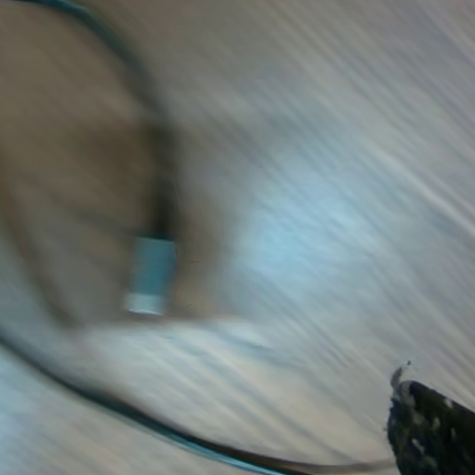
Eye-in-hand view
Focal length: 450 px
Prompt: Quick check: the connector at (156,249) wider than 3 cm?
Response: No.

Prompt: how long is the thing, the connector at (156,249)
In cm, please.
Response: 2.9 cm.

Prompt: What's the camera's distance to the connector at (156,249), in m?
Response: 0.164 m.

